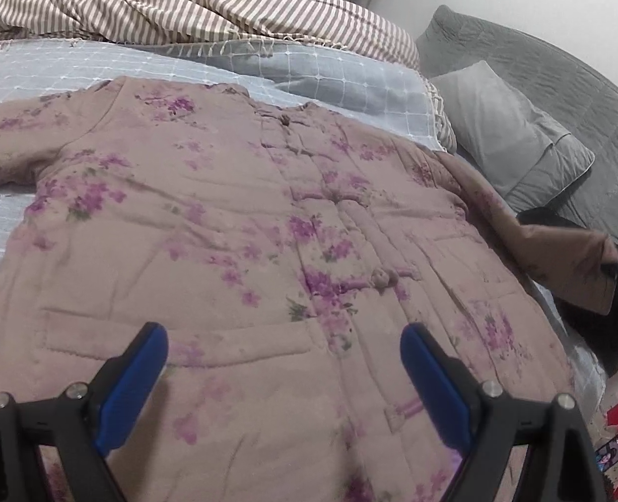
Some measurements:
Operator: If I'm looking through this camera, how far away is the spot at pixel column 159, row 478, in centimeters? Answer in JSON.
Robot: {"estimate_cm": 9.2}
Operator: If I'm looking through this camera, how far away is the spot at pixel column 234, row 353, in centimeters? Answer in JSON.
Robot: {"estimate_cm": 14.9}
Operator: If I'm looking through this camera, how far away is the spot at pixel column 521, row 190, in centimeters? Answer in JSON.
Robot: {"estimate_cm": 74.6}
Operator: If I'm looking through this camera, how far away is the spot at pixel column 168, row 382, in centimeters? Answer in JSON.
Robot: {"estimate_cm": 12.2}
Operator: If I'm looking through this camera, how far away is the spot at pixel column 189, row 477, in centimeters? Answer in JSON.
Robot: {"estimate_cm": 10.0}
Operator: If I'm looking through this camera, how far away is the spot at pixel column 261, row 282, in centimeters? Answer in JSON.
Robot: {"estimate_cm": 18.9}
